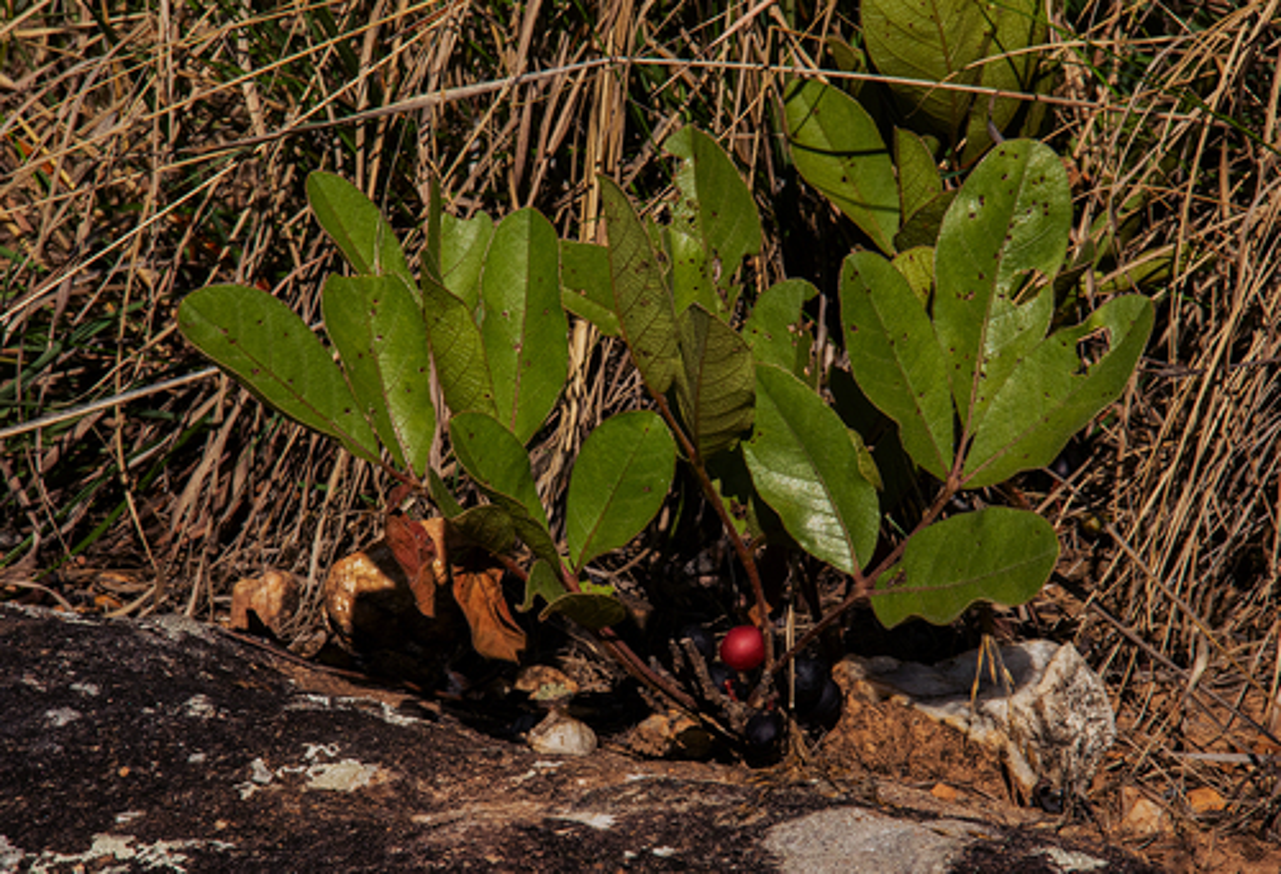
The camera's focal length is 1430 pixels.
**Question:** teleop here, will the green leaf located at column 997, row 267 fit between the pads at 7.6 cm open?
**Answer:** Yes.

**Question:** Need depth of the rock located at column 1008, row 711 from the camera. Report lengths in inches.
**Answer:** Looks like 17 in.

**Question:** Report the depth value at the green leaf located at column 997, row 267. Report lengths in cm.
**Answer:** 39 cm, roughly.

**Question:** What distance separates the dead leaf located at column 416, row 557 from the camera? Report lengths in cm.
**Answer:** It's about 39 cm away.

